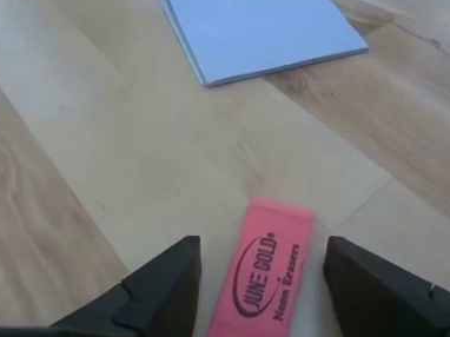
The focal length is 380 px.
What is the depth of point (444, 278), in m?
0.10
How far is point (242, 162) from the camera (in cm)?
12.6
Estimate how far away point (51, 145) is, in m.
0.13
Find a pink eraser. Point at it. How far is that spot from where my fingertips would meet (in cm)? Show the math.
Where the fingertips would meet: at (265, 249), depth ≈ 10.9 cm
Pink eraser: at (265, 289), depth ≈ 9.5 cm
Forward = object depth - fingertip depth = 9.5 - 10.9 = -1.4 cm
Right of the fingertips ≈ -0.1 cm
Down from the fingertips ≈ 0.8 cm
Straight-line distance = √(forward² + right² + down²) = √((-1.4)² + (-0.1)² + 0.8²) = 1.6 cm
